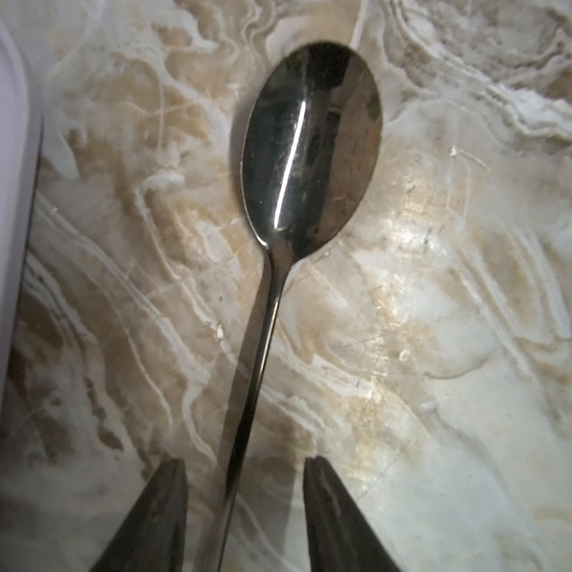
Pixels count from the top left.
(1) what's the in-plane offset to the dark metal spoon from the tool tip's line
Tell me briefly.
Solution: It needs 18 mm to the right and 78 mm up.
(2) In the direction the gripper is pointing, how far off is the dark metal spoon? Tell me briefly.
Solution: 40 mm more.
